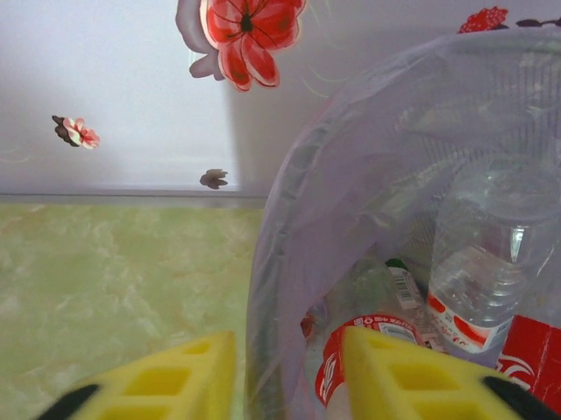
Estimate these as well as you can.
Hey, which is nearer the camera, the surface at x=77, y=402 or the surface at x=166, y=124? the surface at x=77, y=402
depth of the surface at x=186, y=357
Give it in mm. 74 mm
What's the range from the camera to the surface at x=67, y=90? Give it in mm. 282 mm
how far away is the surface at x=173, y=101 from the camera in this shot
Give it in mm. 298 mm
